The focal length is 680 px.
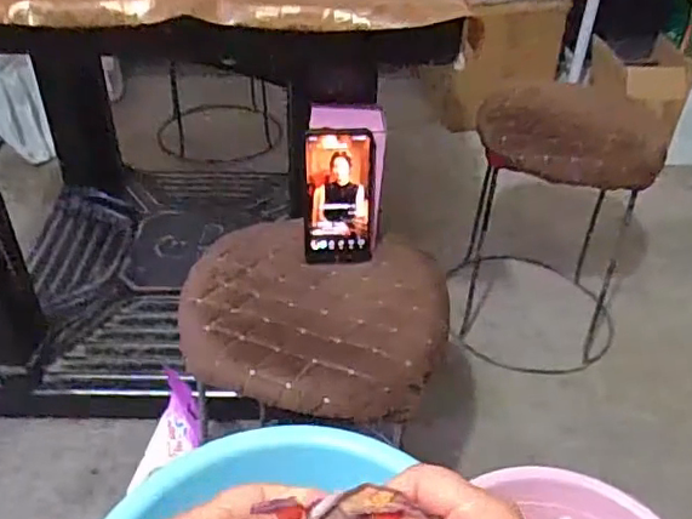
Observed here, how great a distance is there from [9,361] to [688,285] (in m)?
1.302

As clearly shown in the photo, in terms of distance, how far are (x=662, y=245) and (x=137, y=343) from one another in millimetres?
1217

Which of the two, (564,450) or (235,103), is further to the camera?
(235,103)

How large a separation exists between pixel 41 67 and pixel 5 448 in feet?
2.359

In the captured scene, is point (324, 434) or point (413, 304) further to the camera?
point (413, 304)

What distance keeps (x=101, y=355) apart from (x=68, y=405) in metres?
0.094

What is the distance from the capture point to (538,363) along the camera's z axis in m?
1.379

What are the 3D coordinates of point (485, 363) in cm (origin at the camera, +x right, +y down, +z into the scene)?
(26.6, 19.8, 130.4)

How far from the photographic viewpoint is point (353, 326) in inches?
28.49

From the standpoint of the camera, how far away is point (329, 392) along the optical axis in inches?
26.20

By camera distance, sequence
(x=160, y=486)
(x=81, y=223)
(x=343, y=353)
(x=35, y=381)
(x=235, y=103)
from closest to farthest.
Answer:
(x=160, y=486)
(x=343, y=353)
(x=35, y=381)
(x=81, y=223)
(x=235, y=103)

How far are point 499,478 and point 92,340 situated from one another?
27.48 inches

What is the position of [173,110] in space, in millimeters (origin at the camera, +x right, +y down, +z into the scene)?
(-466, -402, 1847)

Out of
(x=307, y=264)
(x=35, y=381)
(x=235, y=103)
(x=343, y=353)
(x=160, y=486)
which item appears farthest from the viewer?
(x=235, y=103)

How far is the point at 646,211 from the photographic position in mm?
1736

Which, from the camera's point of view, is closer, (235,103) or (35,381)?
(35,381)

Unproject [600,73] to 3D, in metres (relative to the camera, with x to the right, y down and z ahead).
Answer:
(0.752, -0.550, 2.016)

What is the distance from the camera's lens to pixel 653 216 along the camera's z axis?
5.675 feet

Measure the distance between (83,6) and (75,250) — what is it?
2.565 ft

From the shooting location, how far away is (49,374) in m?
1.115

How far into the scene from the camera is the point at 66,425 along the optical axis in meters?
1.164

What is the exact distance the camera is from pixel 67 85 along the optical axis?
1.377m

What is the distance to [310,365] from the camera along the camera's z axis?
2.231ft
